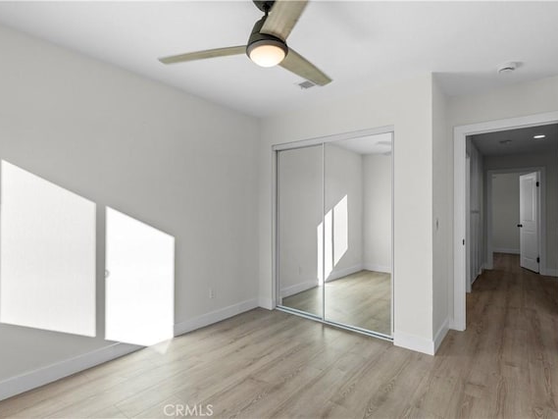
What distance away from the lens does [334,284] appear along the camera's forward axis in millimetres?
3688

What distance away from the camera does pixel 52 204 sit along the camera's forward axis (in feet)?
7.62

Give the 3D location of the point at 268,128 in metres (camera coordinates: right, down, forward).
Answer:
(-0.15, -1.11, 4.22)

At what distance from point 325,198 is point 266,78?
1520 millimetres

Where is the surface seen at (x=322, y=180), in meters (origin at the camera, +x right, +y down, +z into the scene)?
(0.52, -0.35, 3.76)

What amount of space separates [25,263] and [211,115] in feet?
7.62

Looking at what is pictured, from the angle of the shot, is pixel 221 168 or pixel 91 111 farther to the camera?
pixel 221 168

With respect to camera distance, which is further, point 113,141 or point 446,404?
point 113,141

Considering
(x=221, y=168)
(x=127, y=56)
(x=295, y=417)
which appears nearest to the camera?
(x=295, y=417)

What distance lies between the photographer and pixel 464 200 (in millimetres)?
3539

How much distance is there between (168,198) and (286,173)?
160 cm

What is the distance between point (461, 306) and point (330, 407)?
7.16 feet

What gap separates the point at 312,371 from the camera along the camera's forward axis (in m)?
2.56

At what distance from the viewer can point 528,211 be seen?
710 centimetres

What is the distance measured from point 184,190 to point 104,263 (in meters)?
1.08

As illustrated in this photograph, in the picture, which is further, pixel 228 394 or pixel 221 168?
pixel 221 168

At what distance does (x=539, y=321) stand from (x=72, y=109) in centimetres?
534

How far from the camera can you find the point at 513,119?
127 inches

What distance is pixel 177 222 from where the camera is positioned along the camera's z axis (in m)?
3.26

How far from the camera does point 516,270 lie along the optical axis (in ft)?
22.4

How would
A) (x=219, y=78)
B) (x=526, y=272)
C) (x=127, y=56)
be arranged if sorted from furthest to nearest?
(x=526, y=272)
(x=219, y=78)
(x=127, y=56)

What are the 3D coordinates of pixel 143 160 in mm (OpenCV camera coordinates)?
(-1303, -471, 2944)

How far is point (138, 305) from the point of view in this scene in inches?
114
